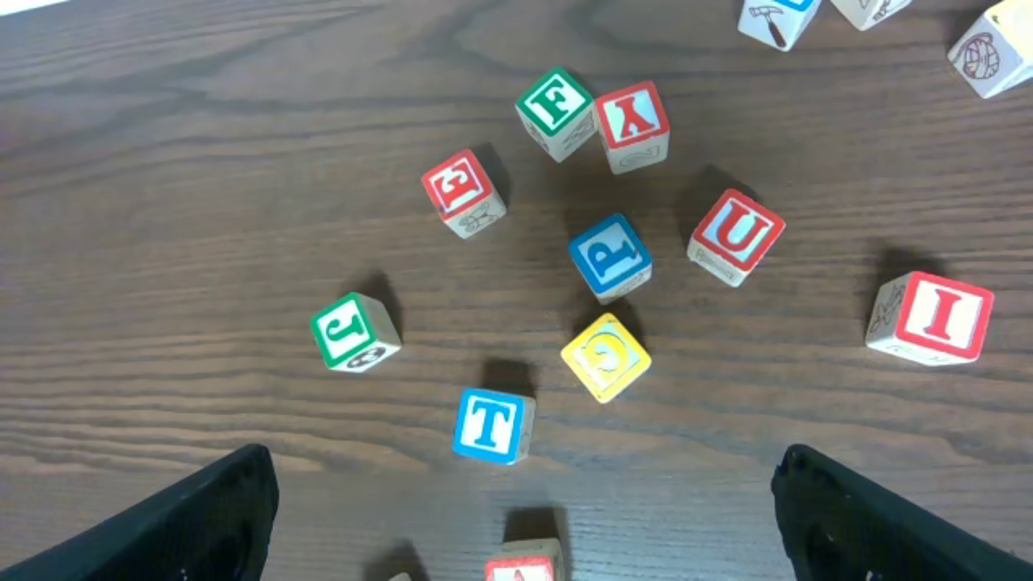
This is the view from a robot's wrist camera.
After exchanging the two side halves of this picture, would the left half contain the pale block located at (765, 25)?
yes

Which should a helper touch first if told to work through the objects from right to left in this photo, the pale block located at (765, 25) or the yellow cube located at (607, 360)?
the pale block

